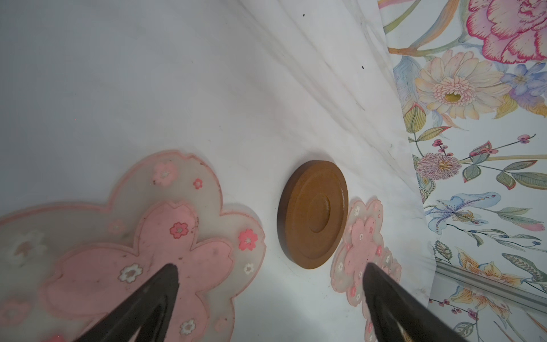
between the surface at (326,276) and the pink flower coaster near (142,251) which is further from camera
The surface at (326,276)
Which is nearer to us in this shot, the surface at (126,173) or the brown disc near (312,214)?
The surface at (126,173)
I want to know how far the brown disc near (312,214) is from the pink flower coaster near (142,251).
15.2 cm
